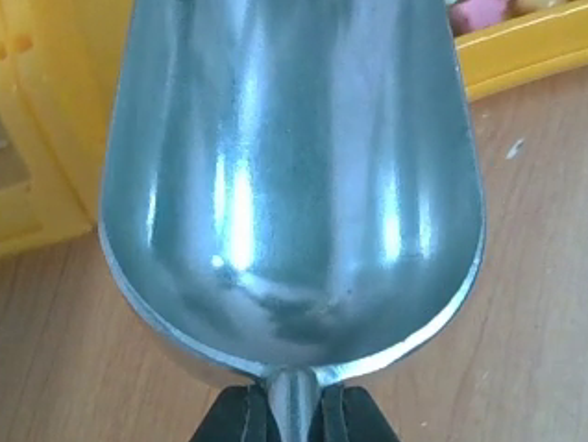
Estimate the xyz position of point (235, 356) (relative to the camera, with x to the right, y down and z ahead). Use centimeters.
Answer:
(-0.9, 2.0, 10.9)

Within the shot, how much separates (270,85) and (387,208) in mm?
31

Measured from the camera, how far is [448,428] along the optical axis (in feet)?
0.955

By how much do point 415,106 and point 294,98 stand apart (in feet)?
0.074

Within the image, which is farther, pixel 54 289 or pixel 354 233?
pixel 54 289

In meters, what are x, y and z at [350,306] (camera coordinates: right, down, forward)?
(0.009, 0.014, 0.122)

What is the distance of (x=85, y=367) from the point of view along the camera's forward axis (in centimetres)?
30.0

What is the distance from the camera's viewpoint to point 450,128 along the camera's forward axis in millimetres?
134

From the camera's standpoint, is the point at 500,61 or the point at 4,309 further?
the point at 4,309

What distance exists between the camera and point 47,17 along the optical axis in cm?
26.7

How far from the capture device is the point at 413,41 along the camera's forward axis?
138mm

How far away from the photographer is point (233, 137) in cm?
13.1

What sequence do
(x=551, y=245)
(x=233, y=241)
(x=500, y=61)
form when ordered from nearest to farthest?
(x=233, y=241)
(x=500, y=61)
(x=551, y=245)

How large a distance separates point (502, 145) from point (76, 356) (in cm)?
20.0

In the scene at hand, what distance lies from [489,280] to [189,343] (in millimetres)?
213

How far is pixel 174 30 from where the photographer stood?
13.4 cm

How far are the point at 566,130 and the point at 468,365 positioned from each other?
0.359ft

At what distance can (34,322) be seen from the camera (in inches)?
11.99

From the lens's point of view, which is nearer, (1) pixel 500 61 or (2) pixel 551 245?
(1) pixel 500 61

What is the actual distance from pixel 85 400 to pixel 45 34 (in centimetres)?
14.6

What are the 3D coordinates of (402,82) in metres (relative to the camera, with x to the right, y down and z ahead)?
(0.020, -0.026, 0.135)

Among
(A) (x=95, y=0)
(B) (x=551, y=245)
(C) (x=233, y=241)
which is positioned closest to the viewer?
(C) (x=233, y=241)

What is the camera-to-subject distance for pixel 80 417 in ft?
0.974
